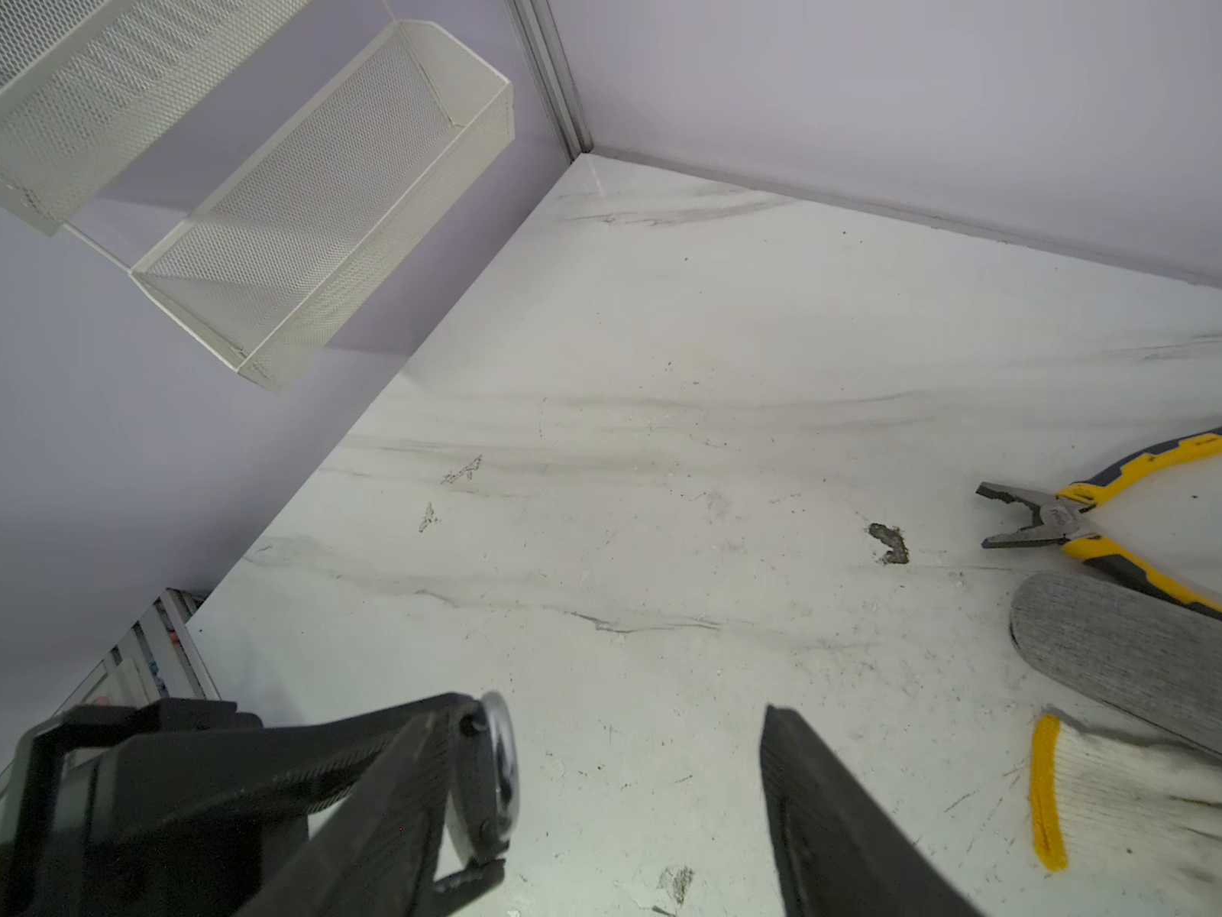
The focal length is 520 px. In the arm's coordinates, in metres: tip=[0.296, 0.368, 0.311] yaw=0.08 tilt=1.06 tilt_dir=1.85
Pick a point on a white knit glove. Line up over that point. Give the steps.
White knit glove: pixel (1144, 813)
Going straight down, the gripper lands at: (744, 773)
Error right in the picture ≈ 0.193 m
Error up in the picture ≈ -0.019 m
Picture right, in the arm's axes = (cos(yaw), sin(yaw)) = (cos(0.08), sin(0.08)) = (0.997, 0.080)
Picture up, in the arm's axes = (-sin(yaw), cos(yaw)) = (-0.080, 0.997)
Move = error right × picture right + error up × picture up = 0.193 × (0.997, 0.080) + (-0.019) × (-0.080, 0.997) = (0.194, -0.004) m
Target = tip + move = (0.296, 0.368) + (0.194, -0.004) = (0.490, 0.364) m
Length of the move = √(0.194² + (-0.004)²) = 0.194 m
Lined up to begin with (within 0.02 m)? 0.194 ≥ 0.02, so no
